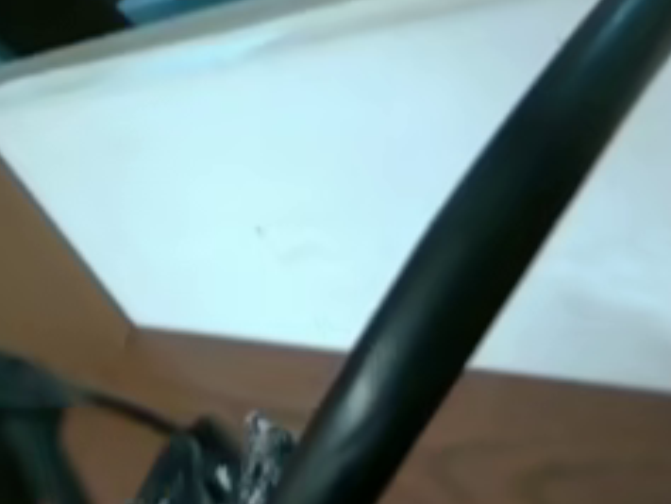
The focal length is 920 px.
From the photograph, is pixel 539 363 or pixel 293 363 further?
pixel 293 363

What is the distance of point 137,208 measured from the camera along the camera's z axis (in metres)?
0.973

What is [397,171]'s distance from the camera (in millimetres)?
721

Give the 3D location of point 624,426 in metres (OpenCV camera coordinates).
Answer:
(0.215, 0.130, 0.743)

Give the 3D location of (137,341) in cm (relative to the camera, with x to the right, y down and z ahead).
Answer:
(-25.1, 11.2, 114.7)

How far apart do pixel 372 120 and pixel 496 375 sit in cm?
27.5

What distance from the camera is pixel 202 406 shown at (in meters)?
0.990

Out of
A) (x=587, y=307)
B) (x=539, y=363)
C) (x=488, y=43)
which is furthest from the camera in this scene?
(x=539, y=363)

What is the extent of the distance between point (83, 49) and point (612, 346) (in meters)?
0.545

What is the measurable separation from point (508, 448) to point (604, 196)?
0.241m

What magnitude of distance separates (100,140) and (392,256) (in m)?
0.328

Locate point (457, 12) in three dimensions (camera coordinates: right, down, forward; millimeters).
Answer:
(75, -151, 587)

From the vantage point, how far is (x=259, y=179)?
82.1cm

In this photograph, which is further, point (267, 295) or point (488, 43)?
point (267, 295)

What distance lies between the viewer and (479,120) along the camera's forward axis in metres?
0.642

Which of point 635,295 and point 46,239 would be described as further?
point 46,239

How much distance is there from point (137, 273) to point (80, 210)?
0.101 m

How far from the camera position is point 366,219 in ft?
2.568

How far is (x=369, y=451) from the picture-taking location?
0.067 m

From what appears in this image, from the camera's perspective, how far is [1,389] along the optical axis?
0.287 m

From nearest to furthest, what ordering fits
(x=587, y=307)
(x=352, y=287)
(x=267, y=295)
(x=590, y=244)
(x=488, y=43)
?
1. (x=488, y=43)
2. (x=590, y=244)
3. (x=587, y=307)
4. (x=352, y=287)
5. (x=267, y=295)

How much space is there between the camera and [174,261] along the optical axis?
100.9 centimetres

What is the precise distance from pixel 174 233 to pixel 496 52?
47.1cm
